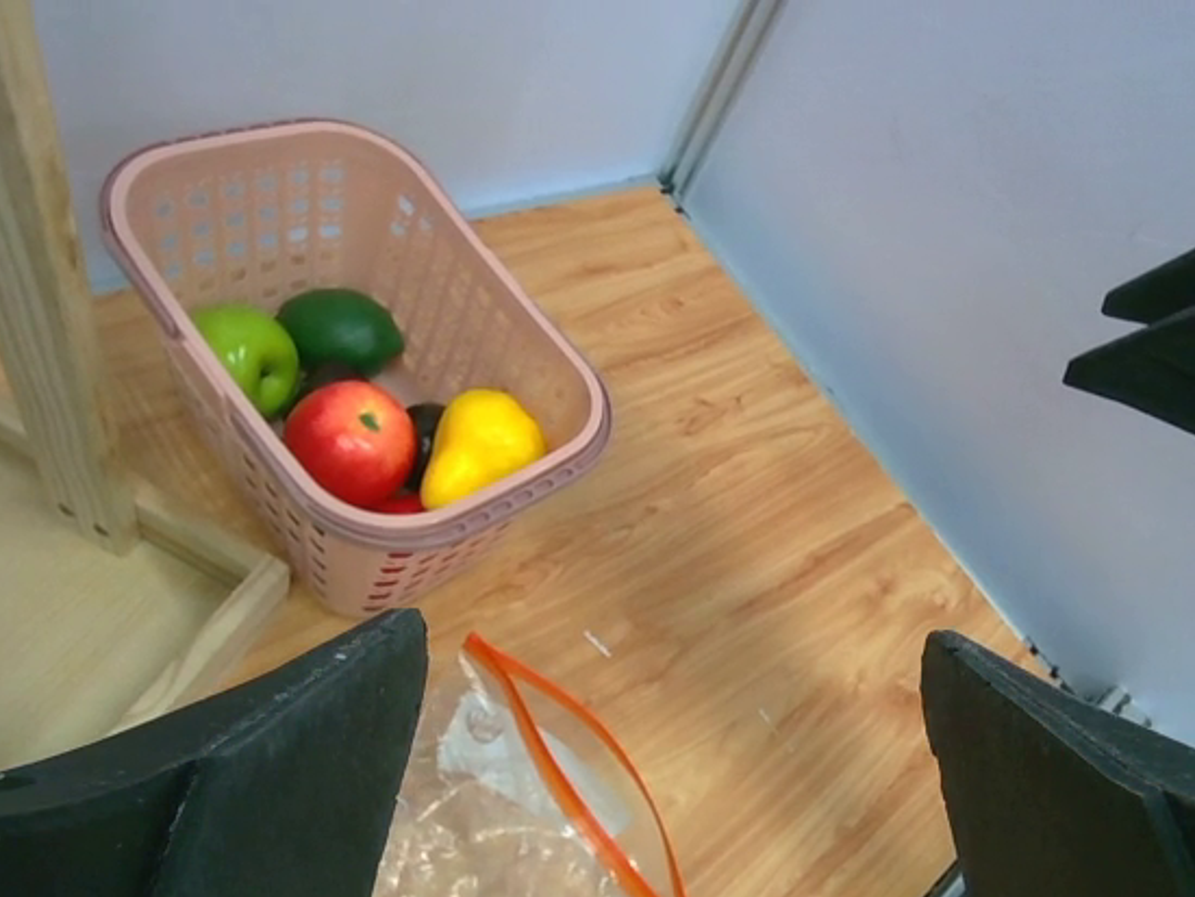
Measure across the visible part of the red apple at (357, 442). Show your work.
Actual size: about 7.8 cm
Endpoints: (308, 393), (400, 485)
Size in the image = sqrt((400 - 308)^2 + (485 - 393)^2) = 130 px
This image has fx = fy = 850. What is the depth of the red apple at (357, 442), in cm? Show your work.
Distance = focal length * actual size / size in the image = 850 * 7.8 / 130 = 51.0 cm
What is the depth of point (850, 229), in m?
0.859
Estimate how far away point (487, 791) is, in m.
0.550
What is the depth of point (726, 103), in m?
0.897
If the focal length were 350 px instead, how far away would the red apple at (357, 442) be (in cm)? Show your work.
Distance = focal length * actual size / size in the image = 350 * 7.8 / 130 = 21.0 cm
